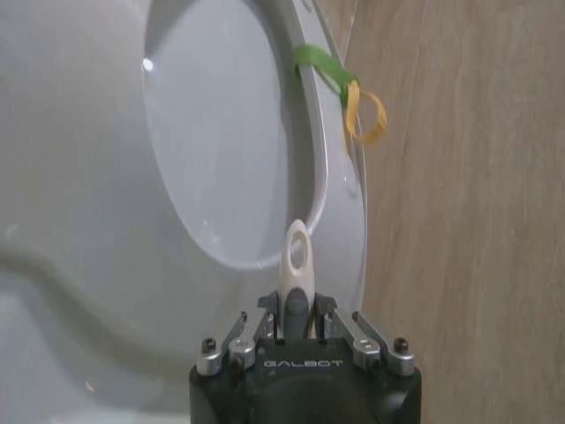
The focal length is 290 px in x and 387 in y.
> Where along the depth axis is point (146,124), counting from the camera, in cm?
18.6 centimetres
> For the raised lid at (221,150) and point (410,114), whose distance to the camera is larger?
point (410,114)
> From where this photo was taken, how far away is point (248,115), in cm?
35.8 centimetres
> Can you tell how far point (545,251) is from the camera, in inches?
19.7 inches
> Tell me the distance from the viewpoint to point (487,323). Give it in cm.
52.6 centimetres
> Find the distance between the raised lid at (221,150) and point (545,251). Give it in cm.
57.1 centimetres
